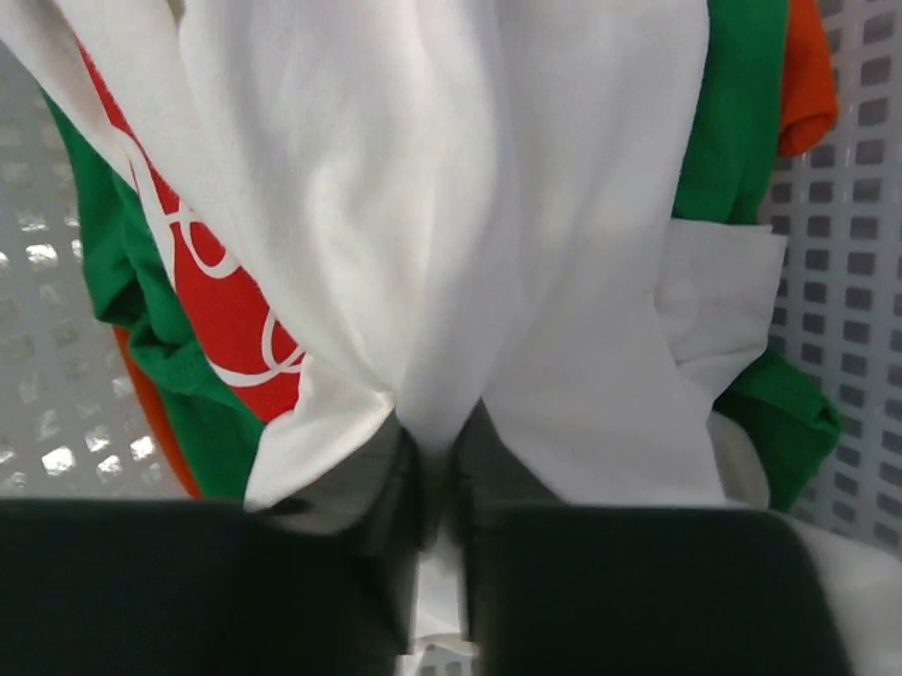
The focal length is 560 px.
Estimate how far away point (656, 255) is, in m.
0.136
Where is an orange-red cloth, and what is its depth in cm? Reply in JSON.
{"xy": [809, 106], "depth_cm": 15.0}
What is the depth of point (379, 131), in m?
0.104
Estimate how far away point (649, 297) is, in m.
0.141
